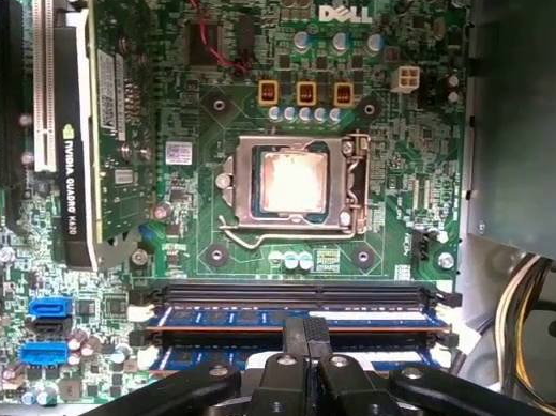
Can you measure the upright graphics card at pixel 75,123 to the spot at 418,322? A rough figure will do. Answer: 167 millimetres
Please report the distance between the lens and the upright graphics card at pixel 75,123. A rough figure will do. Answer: 138 millimetres
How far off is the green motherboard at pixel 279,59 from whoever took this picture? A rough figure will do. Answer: 208 millimetres
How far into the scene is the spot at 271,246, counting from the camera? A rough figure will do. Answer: 217 millimetres
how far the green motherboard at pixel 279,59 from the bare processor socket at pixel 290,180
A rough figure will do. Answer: 60 millimetres
